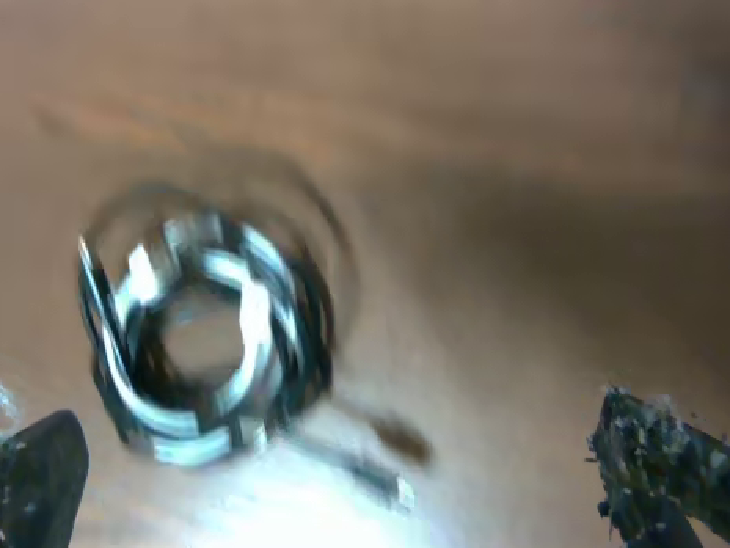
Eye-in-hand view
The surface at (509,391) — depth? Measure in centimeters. 20.1 cm
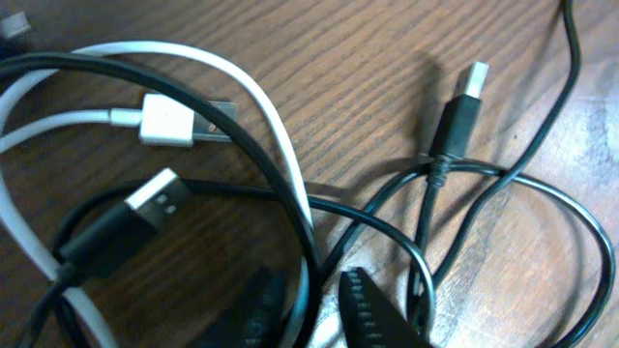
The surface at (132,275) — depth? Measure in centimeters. 8.9 cm
